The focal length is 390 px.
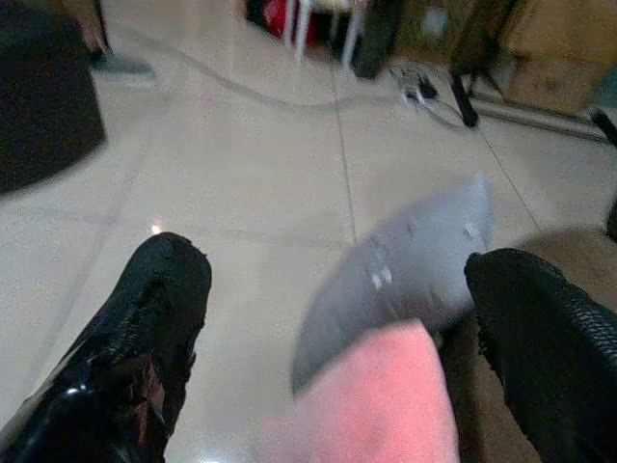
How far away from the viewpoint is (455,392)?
0.396 metres

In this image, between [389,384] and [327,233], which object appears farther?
[327,233]

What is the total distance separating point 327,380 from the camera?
41.8 cm

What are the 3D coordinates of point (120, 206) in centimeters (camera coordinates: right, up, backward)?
(-43.9, 5.0, -90.7)

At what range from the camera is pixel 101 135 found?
1026 mm

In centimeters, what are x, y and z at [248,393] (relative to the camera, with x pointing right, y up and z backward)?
(-10.7, -28.1, -67.1)

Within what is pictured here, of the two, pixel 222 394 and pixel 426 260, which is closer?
pixel 426 260

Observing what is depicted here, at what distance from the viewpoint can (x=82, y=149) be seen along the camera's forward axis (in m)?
0.976

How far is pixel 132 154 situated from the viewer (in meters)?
1.031

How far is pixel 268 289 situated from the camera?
32.28 inches

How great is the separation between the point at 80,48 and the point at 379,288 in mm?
866

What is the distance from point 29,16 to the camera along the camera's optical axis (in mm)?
803

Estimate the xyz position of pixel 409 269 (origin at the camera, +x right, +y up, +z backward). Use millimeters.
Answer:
(110, -46, -442)

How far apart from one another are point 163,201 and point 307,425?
0.693 meters

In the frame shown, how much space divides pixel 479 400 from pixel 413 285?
12.4cm

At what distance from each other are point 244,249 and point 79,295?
0.332 metres

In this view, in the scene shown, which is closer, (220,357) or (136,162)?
(220,357)

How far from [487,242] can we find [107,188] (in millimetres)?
848

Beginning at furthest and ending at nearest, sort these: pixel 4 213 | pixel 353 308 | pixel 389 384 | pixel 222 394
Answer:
1. pixel 4 213
2. pixel 222 394
3. pixel 353 308
4. pixel 389 384

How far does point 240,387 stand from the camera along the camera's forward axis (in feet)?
2.214

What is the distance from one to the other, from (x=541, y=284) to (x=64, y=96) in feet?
3.409

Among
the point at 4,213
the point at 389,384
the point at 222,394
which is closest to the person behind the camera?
the point at 389,384

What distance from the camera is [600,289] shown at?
41.2 centimetres
